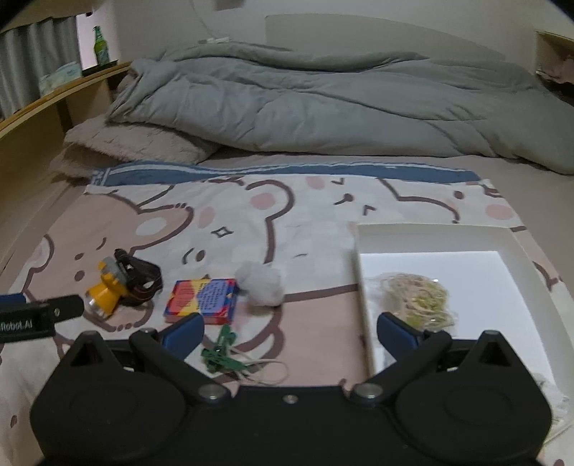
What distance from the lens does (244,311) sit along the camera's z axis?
0.32m

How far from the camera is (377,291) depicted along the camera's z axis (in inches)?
12.89

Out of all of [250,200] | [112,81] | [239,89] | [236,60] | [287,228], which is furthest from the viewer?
[112,81]

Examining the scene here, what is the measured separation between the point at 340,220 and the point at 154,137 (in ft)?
1.64

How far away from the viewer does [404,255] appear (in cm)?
37.0

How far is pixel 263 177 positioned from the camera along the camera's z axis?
0.50 meters

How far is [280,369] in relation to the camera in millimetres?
260

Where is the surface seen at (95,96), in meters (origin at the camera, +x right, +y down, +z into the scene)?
(-0.746, -0.580, 0.683)

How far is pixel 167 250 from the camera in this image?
41.2cm

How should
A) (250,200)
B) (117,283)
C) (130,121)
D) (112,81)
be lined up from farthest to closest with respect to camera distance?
(112,81) > (130,121) > (250,200) > (117,283)

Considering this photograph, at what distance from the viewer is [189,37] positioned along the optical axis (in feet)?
2.75

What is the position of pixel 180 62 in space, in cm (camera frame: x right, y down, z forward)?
(-35.2, -58.8, 63.7)

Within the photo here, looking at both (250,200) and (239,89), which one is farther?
(239,89)

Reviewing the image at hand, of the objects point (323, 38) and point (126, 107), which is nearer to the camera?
point (126, 107)

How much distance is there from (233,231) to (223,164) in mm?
304

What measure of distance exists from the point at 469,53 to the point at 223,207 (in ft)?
4.28

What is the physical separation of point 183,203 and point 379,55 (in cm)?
87.6

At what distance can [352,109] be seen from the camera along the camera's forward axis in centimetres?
61.4

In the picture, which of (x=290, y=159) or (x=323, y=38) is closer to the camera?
(x=290, y=159)

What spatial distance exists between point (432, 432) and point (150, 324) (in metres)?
0.36

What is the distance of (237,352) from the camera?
0.27m

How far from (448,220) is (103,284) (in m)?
0.57

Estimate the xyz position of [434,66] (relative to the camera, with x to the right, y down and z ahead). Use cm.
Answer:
(53.3, -69.0, 72.4)
